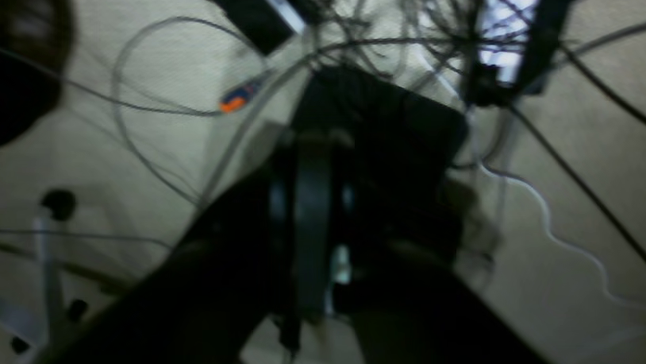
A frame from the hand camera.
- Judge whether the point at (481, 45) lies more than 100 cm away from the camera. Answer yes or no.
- no
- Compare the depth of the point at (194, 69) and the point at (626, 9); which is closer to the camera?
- the point at (626, 9)
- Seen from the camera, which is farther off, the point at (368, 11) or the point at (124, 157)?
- the point at (124, 157)
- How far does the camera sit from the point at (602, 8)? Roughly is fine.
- 48 cm
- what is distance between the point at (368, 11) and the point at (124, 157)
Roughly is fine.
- 50 cm
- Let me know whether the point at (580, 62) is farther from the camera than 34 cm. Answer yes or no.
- yes
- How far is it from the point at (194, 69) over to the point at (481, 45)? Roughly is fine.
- 41 cm
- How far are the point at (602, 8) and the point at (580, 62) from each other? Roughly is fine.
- 6 cm
